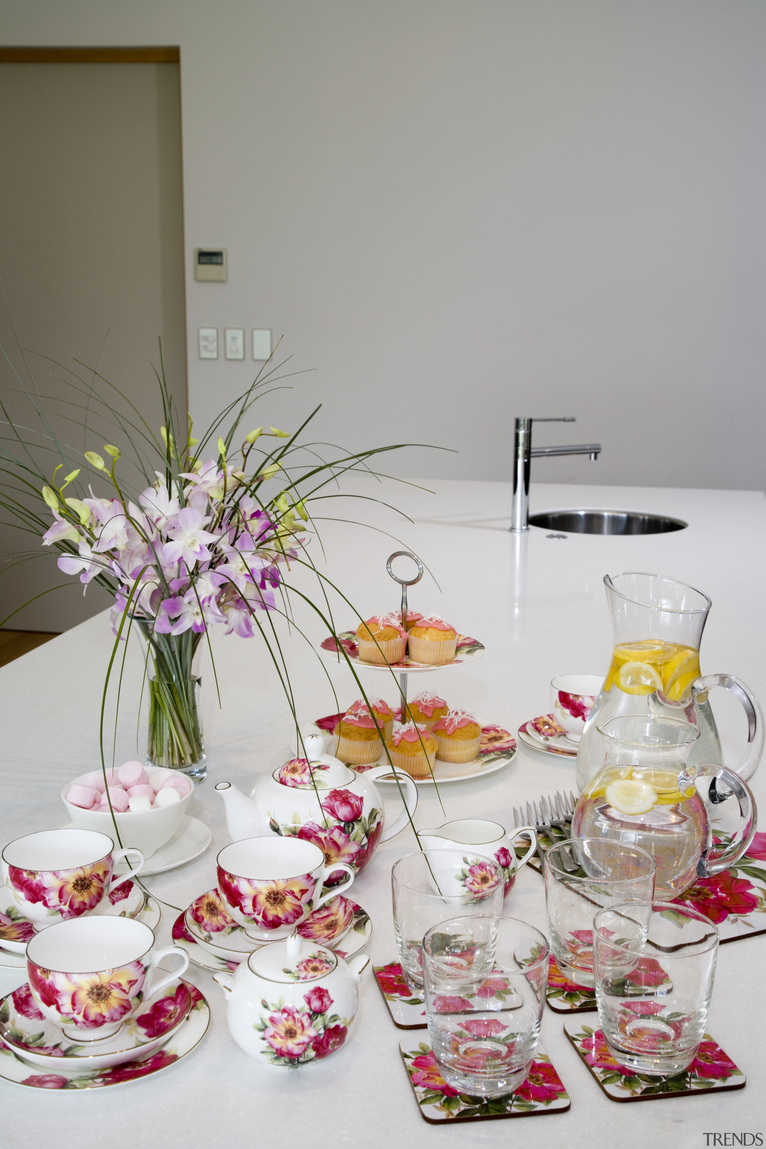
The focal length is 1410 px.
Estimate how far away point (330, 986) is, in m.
0.970
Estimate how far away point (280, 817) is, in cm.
118.2
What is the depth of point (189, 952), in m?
1.073
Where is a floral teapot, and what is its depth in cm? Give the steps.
Location: (319, 805)
Opposite edges: (223, 799), (411, 812)
Span in pixels = sqrt((411 - 223)^2 + (812 - 799)^2) = 188 px
True span: about 15.9 cm
Depth = focal length * true span / span in pixels = 1410 * 15.9 / 188 = 119.2 cm
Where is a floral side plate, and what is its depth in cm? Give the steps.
Location: (449, 771)
Opposite edges: (314, 723), (511, 760)
Span in pixels = sqrt((511 - 314)^2 + (760 - 723)^2) = 200 px
True span: about 20.4 cm
Depth = focal length * true span / span in pixels = 1410 * 20.4 / 200 = 143.8 cm
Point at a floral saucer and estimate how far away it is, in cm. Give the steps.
Location: (237, 945)
Opposite edges: (175, 935), (370, 926)
Span in pixels = sqrt((370 - 175)^2 + (935 - 926)^2) = 195 px
True span: about 15.2 cm
Depth = focal length * true span / span in pixels = 1410 * 15.2 / 195 = 109.9 cm
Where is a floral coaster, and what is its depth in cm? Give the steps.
Location: (651, 1084)
Opposite edges: (580, 1056), (743, 1081)
Span in pixels = sqrt((743 - 580)^2 + (1081 - 1056)^2) = 165 px
True span: about 11.3 cm
Depth = focal length * true span / span in pixels = 1410 * 11.3 / 165 = 96.6 cm
